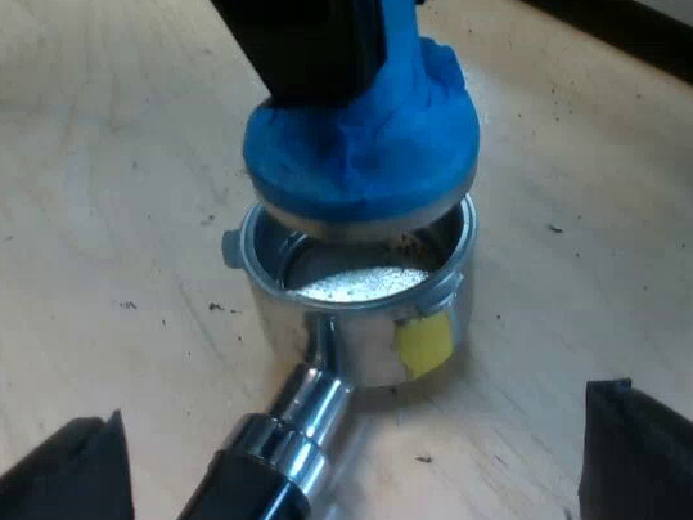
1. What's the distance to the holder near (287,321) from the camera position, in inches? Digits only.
7.4
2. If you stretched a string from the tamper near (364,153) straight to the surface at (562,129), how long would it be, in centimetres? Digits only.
14.1
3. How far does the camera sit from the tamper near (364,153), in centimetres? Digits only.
15.0
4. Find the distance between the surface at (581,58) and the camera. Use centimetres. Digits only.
29.3
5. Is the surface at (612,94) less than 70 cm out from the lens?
Yep.
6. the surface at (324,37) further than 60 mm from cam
Yep.
